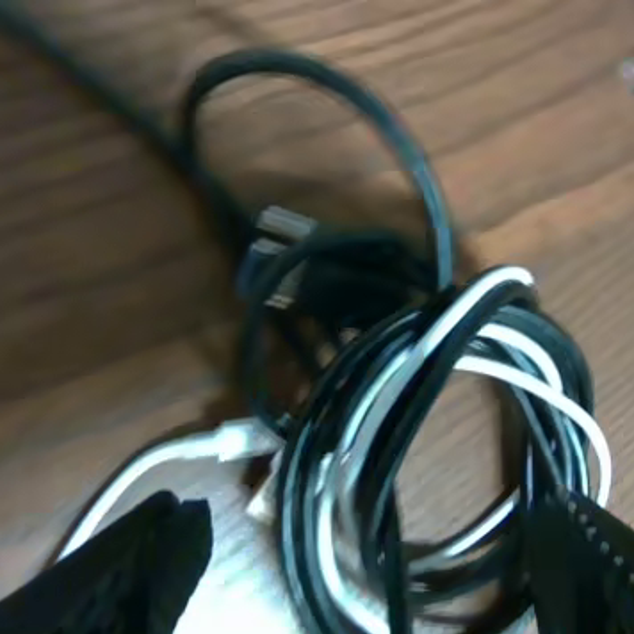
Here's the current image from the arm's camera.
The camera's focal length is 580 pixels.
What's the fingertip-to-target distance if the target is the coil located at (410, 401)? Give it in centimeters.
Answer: 3.9
